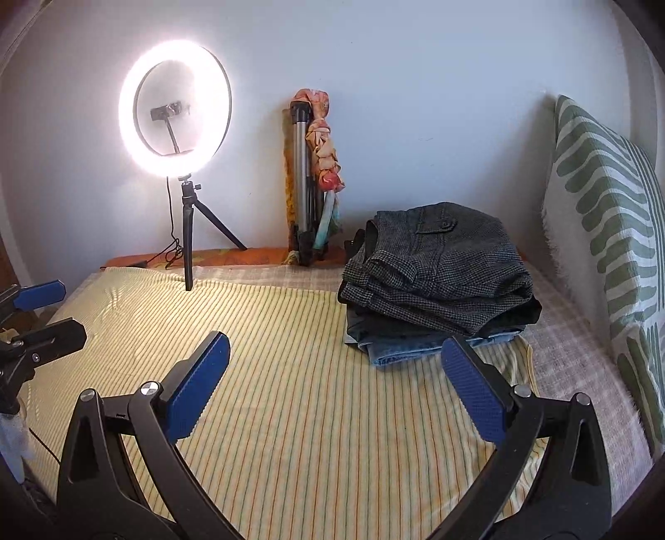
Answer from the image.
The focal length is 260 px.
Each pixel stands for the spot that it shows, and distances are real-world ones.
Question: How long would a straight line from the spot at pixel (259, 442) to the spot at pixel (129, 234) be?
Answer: Measured point to point, the spot at pixel (259, 442) and the spot at pixel (129, 234) are 65.8 centimeters apart.

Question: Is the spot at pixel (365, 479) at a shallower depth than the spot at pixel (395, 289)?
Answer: yep

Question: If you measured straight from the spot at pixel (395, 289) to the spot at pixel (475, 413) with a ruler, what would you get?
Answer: The vector from the spot at pixel (395, 289) to the spot at pixel (475, 413) has a length of 19.8 centimeters.

